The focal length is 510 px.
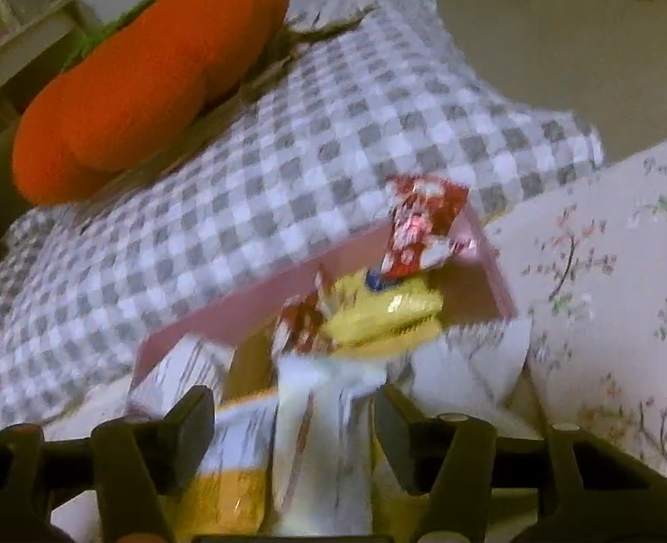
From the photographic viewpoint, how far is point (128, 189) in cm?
48.9

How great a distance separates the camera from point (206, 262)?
371 millimetres

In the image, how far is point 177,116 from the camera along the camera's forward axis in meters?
0.417

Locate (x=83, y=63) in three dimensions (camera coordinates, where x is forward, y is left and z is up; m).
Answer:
(0.440, 0.247, 0.211)

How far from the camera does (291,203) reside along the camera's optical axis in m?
0.354

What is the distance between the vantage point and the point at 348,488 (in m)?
0.186

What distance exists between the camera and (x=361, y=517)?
18.0cm

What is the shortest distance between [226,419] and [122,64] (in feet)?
1.090

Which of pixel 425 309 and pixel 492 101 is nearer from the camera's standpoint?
pixel 425 309

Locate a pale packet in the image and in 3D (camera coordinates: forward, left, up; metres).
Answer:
(324,430), at (0.205, 0.003, -0.066)

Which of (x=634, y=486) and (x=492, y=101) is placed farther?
(x=492, y=101)

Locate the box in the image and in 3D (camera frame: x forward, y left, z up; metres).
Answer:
(489, 278), at (0.243, -0.077, -0.003)

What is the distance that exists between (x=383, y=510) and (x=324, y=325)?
10.8cm

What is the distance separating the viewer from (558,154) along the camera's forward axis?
0.321 meters

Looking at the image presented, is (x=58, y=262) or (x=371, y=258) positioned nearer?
(x=371, y=258)

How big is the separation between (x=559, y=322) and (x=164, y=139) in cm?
35.4

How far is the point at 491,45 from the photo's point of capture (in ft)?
3.979

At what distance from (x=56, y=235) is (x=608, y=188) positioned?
57.1cm

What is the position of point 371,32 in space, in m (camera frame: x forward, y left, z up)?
(0.491, -0.043, 0.247)
